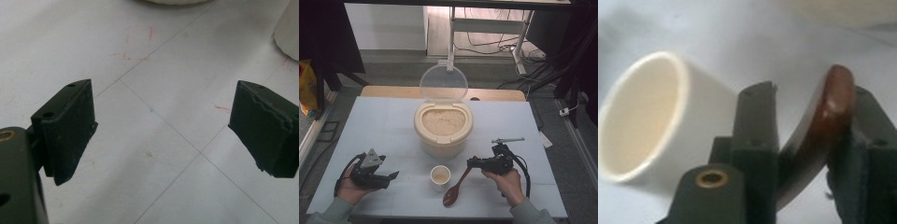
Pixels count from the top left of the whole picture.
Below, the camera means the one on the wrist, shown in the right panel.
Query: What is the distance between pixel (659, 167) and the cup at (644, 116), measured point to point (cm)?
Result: 5.0
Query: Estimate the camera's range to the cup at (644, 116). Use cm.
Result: 20.4
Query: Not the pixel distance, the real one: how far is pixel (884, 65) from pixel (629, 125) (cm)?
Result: 12.8
